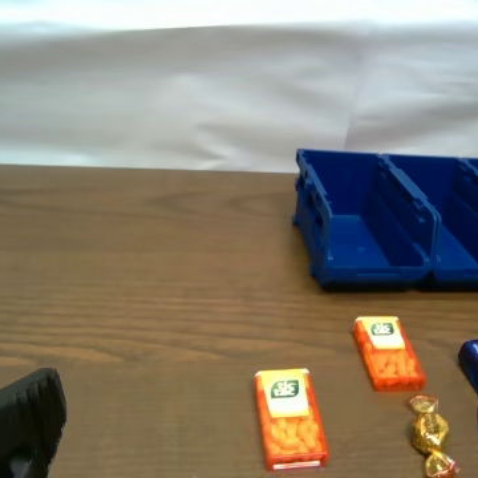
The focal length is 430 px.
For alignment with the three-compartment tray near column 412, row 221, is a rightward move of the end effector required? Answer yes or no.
Yes
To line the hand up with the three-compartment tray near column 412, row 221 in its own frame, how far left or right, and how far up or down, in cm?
12.0 centimetres right and 9.0 centimetres down
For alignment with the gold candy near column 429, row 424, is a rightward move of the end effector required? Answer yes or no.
Yes
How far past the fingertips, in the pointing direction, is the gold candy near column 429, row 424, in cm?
~12.9 centimetres
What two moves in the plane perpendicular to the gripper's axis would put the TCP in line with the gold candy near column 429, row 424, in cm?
9.9 centimetres right and 15.4 centimetres down
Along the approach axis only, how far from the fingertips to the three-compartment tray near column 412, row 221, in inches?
~12.1 inches
